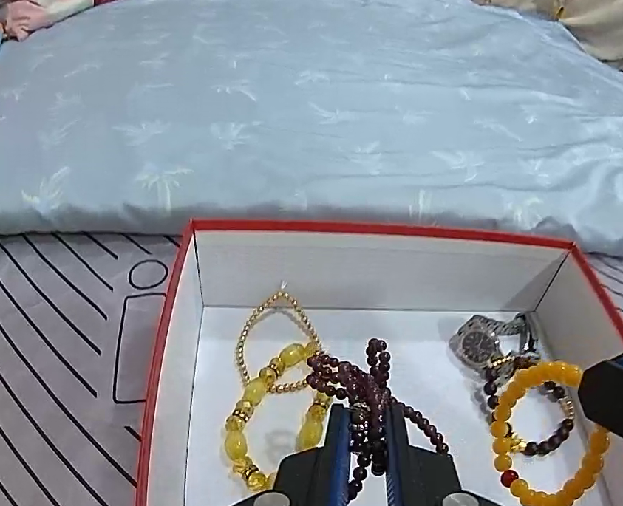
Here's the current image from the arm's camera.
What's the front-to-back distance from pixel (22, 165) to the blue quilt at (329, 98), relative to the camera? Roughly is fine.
122mm

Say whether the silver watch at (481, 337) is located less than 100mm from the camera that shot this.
no

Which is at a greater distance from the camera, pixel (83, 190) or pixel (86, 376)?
pixel (83, 190)

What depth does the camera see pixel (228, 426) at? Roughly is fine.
208mm

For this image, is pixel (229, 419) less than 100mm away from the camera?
no

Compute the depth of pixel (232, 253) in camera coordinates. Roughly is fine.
244mm

